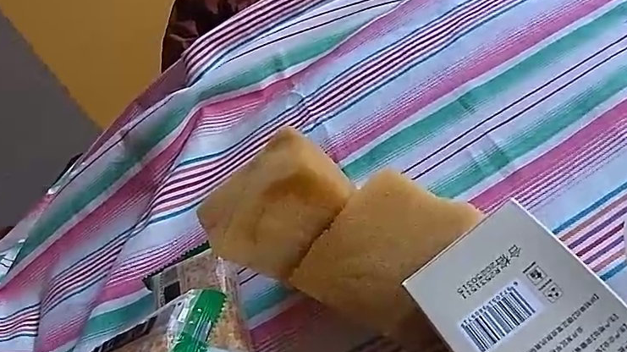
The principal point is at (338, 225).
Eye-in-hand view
<question>Determine the 3D coordinates of the yellow sponge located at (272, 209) in the camera frame, defined as x right, y down, z forward, and express them in mm.</question>
<answer>(-23, -16, 211)</answer>
